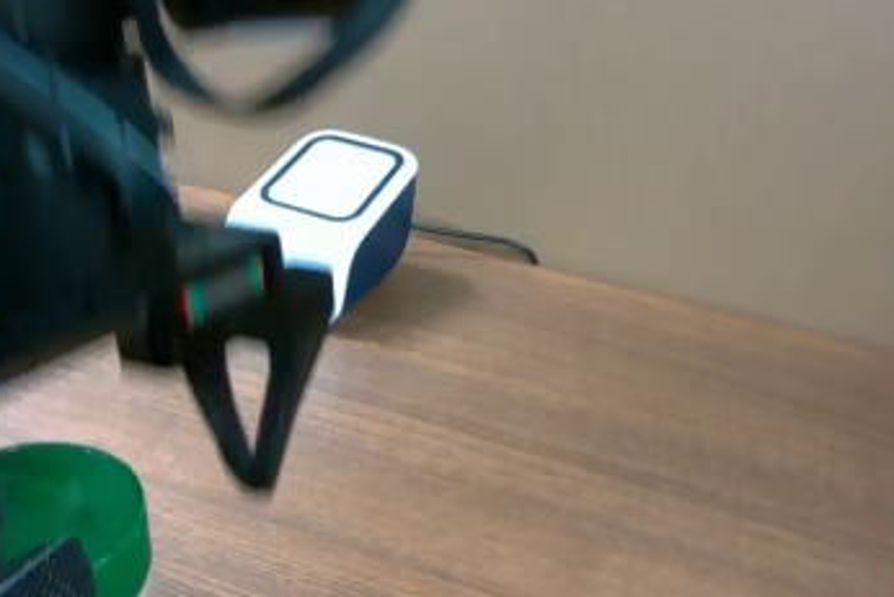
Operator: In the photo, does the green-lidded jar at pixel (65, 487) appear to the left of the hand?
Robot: yep
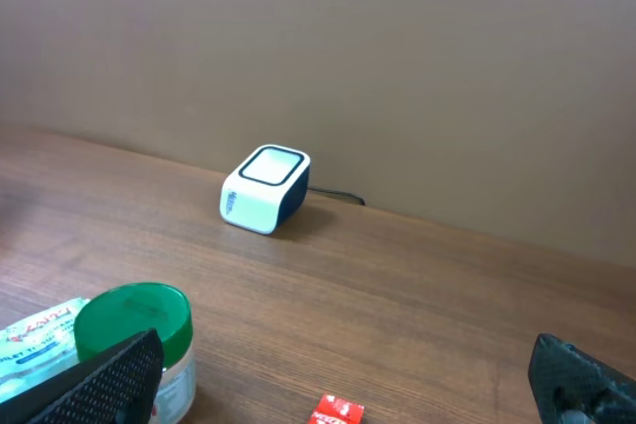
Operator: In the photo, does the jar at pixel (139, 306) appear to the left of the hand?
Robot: yep
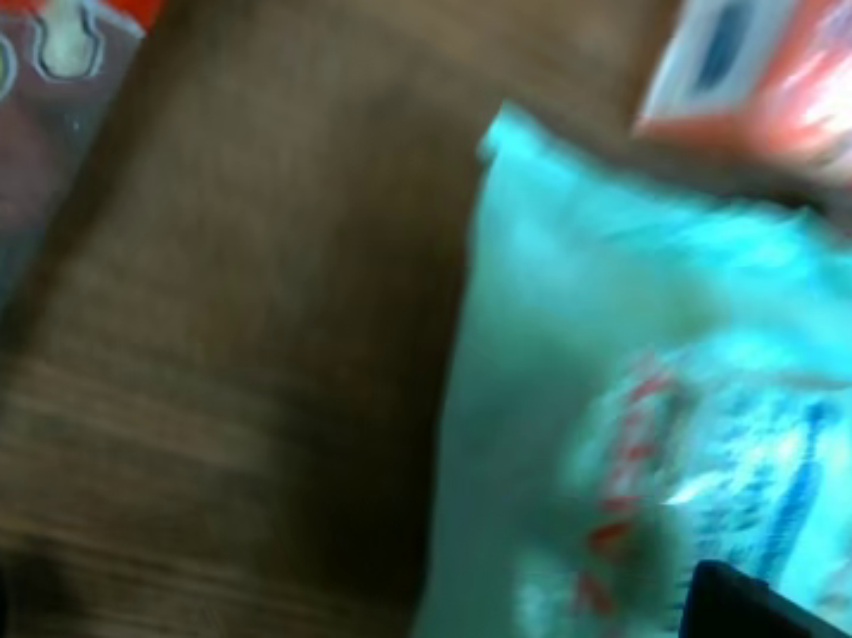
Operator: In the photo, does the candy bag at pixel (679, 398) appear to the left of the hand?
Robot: nope
